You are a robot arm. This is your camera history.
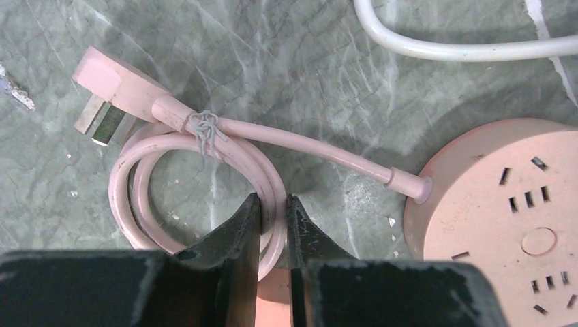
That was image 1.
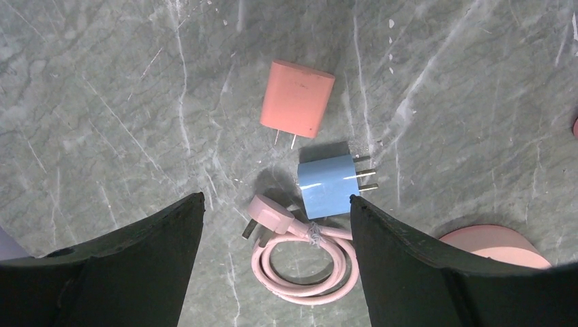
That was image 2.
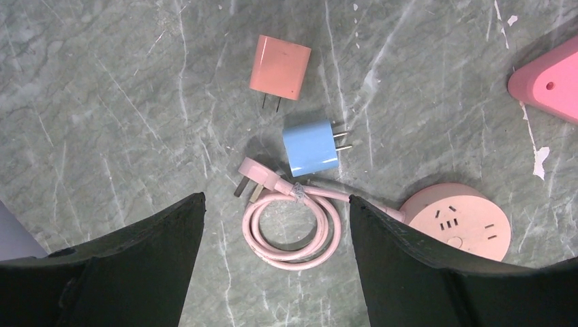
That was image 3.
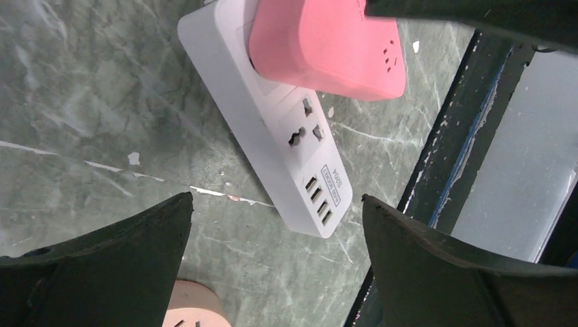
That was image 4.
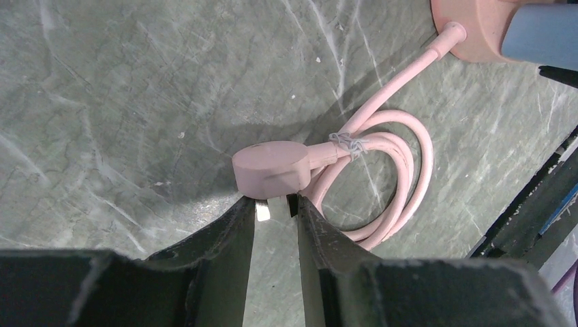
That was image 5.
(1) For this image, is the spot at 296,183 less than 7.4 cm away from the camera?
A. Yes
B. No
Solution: B.
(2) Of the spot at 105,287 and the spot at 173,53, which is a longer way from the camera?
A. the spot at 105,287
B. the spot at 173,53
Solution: B.
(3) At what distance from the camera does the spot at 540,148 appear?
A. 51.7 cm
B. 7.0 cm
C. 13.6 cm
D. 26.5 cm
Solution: D.
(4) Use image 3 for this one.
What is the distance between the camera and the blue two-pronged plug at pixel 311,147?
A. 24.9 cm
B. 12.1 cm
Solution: A.
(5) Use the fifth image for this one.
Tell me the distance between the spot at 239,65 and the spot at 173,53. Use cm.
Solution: 2.9 cm
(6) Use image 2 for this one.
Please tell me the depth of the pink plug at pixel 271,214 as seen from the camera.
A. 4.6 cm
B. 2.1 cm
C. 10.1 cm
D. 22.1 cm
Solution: D.
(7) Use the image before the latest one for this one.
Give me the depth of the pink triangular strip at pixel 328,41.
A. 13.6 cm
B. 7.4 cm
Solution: A.
